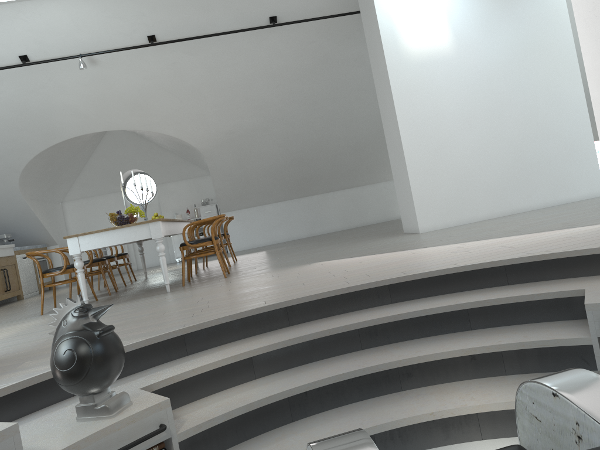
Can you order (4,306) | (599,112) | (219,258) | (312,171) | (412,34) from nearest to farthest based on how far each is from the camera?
(599,112)
(219,258)
(412,34)
(4,306)
(312,171)

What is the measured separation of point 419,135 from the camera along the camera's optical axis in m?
6.87

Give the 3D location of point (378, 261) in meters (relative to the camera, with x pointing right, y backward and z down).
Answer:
(0.72, -4.72, 0.47)

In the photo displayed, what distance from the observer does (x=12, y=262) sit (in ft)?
30.5

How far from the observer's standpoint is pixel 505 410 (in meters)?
2.50

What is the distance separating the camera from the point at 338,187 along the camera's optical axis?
11825 millimetres

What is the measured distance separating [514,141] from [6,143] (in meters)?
8.15

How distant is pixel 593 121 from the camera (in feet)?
39.2

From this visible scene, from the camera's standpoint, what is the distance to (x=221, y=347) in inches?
129

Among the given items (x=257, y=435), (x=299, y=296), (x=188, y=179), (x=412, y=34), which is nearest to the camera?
(x=257, y=435)

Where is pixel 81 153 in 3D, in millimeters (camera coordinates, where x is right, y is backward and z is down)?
(-4510, -10704, -1146)

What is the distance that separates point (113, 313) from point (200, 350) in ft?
5.86

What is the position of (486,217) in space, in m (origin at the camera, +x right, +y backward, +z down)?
(2.48, -6.93, 0.10)

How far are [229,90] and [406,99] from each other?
3467 millimetres

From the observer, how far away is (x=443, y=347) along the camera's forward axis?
2.97 m

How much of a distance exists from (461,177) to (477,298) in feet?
12.9

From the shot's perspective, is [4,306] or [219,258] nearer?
[219,258]

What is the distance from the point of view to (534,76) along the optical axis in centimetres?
705

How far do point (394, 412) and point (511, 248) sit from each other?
184 cm

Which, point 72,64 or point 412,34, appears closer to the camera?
point 412,34

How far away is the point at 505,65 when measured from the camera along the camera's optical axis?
7017 millimetres

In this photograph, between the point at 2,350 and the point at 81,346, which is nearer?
the point at 81,346

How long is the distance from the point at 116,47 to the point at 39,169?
3.38 m
